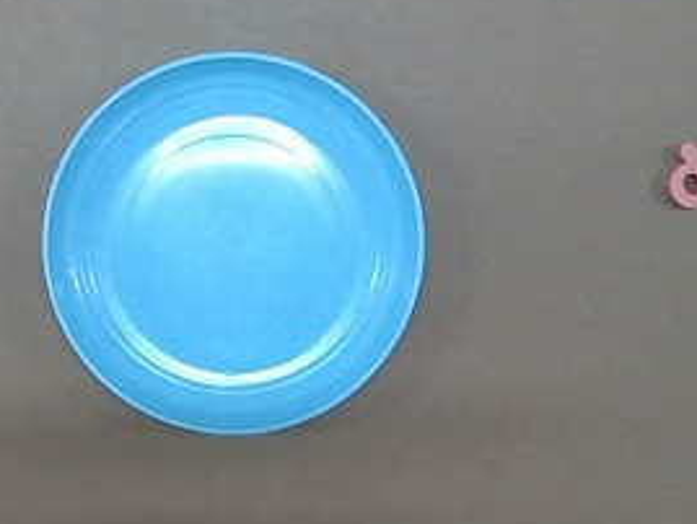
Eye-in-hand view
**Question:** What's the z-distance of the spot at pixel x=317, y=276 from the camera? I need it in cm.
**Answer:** About 54.4 cm.

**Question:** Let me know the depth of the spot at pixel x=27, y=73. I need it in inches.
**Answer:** About 20.6 in.

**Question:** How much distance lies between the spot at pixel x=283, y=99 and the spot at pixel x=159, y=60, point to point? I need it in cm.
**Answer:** About 7.0 cm.

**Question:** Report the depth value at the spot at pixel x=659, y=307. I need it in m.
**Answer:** About 0.578 m.

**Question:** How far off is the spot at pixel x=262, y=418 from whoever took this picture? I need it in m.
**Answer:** About 0.529 m.

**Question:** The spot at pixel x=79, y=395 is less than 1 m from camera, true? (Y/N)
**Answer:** Y.

